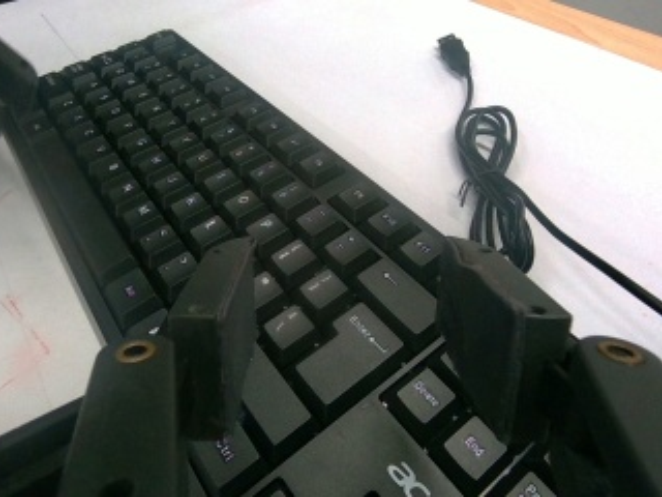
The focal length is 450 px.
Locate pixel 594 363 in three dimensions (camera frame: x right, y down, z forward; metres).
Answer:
(0.038, 0.017, 0.067)

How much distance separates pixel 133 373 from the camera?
6.2 centimetres

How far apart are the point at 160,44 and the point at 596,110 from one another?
0.921ft

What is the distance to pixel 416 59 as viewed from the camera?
0.32 m

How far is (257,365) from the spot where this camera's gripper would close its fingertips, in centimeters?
5.3

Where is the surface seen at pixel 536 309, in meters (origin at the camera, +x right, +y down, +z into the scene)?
(0.033, 0.010, 0.075)

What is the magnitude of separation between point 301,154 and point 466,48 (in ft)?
0.61

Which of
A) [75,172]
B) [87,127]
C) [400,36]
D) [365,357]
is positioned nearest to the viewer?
[365,357]

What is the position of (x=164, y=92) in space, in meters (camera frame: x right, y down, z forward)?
(-0.096, -0.090, 0.253)

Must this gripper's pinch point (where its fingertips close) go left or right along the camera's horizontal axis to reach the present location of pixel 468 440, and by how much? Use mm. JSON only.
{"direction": "right", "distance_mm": 36}

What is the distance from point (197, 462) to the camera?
0.422ft

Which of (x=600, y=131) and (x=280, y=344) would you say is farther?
(x=600, y=131)

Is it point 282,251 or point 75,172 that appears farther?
point 75,172

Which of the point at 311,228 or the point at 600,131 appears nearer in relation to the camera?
the point at 311,228

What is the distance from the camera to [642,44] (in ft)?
1.19

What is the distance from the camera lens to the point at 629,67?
311mm

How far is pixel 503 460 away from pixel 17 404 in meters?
0.17

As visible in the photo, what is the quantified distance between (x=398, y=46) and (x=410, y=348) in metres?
0.26

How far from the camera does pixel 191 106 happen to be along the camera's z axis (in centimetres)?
24.2

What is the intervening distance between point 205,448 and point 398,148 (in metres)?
0.18

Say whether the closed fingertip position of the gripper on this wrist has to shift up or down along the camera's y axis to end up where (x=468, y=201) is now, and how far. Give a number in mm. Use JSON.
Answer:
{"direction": "up", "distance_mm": 29}

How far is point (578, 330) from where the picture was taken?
179 millimetres

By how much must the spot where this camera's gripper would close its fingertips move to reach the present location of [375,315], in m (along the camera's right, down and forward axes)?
(0.012, 0.017, 0.043)

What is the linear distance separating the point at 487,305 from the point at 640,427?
0.099ft

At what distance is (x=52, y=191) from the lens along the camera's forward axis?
20.8 cm

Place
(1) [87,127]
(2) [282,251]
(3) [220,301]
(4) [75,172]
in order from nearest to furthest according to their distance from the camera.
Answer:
(3) [220,301] → (2) [282,251] → (4) [75,172] → (1) [87,127]

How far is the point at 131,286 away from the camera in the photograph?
0.17 metres
